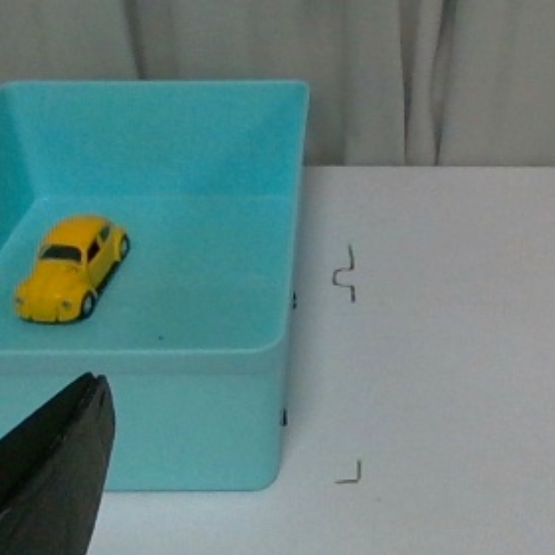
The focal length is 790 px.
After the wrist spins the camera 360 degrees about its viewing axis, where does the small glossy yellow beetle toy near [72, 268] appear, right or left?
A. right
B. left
B
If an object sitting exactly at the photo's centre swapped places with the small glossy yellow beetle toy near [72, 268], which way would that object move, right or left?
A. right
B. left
B
